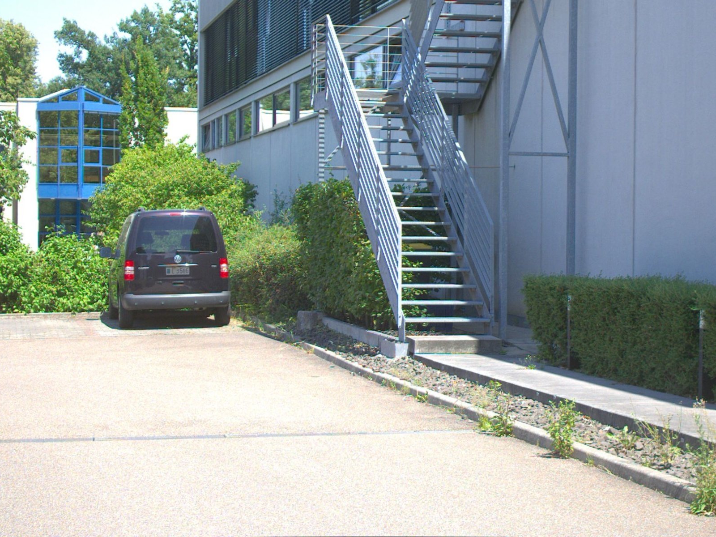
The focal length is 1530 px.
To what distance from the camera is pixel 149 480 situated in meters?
9.79

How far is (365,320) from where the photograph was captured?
68.8ft

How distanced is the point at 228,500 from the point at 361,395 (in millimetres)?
5926

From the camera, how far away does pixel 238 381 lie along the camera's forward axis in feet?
53.7

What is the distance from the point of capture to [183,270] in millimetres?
23492

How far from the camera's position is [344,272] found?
20.4 m

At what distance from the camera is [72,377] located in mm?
17034

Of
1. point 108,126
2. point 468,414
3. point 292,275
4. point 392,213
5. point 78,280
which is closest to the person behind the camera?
point 468,414

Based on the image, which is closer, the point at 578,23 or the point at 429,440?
the point at 429,440

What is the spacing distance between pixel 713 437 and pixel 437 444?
239 centimetres

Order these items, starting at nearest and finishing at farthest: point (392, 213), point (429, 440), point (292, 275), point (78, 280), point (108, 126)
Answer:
point (429, 440) → point (392, 213) → point (292, 275) → point (78, 280) → point (108, 126)

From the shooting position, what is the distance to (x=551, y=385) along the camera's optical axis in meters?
13.7

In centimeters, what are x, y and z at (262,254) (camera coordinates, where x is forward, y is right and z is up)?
(2573, -160, 23)

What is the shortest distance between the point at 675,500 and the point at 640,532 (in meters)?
1.06

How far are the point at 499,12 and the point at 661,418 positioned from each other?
1123 cm

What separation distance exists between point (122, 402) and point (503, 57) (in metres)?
9.11

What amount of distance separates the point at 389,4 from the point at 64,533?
2149 centimetres

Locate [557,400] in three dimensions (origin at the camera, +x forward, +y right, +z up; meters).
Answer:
(12.62, 1.64, -1.08)

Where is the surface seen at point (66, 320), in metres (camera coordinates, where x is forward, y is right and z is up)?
(26.29, -5.00, -0.88)

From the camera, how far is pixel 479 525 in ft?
27.5

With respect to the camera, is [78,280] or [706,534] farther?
[78,280]

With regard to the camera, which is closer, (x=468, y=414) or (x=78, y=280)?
(x=468, y=414)

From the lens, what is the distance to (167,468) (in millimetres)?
10243
